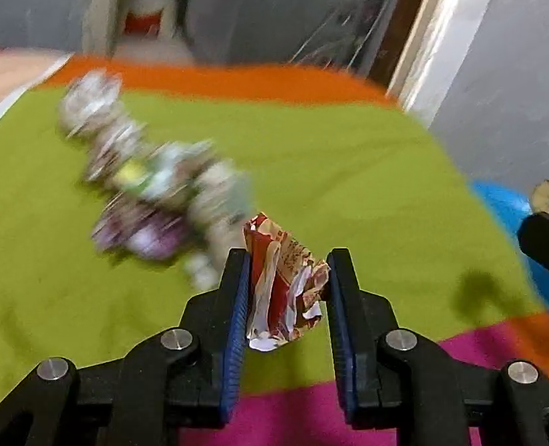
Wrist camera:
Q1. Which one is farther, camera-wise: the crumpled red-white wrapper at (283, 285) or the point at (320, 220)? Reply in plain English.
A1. Of the crumpled red-white wrapper at (283, 285) and the point at (320, 220), the camera is farther from the point at (320, 220).

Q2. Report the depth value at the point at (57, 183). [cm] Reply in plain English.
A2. The distance from the camera to the point at (57, 183) is 20.2 cm.

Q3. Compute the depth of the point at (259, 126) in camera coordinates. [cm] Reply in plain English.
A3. The picture puts the point at (259, 126) at a depth of 27.8 cm.

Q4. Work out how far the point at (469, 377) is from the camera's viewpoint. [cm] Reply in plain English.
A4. From the viewpoint of this photo, the point at (469, 377) is 7.5 cm away.

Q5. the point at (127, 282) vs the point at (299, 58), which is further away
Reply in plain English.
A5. For the point at (127, 282) versus the point at (299, 58), the deeper object is the point at (299, 58).

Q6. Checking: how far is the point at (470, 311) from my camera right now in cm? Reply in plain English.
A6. In camera coordinates, the point at (470, 311) has a depth of 18.8 cm.

